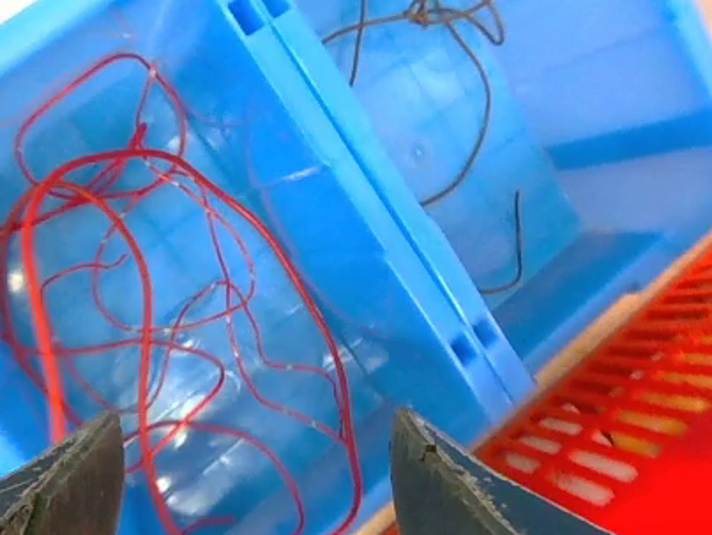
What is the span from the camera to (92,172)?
0.30 m

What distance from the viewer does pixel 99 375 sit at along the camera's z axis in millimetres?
305

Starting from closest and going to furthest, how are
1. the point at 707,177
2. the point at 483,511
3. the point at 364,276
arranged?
the point at 483,511 < the point at 364,276 < the point at 707,177

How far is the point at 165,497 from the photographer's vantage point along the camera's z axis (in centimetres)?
31.8

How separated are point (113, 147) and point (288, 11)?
0.12 metres

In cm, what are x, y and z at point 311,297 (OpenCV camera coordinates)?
(-2.2, 1.5, 34.3)

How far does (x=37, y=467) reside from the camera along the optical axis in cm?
10.0

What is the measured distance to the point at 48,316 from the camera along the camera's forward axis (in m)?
0.29

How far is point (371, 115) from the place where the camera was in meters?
0.36

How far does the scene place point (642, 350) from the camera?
0.36m

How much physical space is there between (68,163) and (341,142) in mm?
139

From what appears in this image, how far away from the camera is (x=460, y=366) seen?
254 millimetres

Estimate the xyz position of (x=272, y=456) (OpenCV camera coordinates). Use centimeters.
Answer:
(-4.2, 9.5, 33.9)

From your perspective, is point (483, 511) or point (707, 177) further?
point (707, 177)

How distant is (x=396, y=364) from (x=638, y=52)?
0.17 metres

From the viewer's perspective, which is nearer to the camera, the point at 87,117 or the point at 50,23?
the point at 50,23

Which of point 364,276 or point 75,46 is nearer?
point 75,46

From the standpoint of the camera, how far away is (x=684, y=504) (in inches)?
9.82

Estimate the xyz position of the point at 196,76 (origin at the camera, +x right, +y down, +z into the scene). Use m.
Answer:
(-0.064, -0.076, 0.278)

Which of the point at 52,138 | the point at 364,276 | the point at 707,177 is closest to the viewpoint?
the point at 364,276

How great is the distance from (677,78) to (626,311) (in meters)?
0.14

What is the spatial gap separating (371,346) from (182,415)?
0.10 metres

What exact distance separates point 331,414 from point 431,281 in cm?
13.1
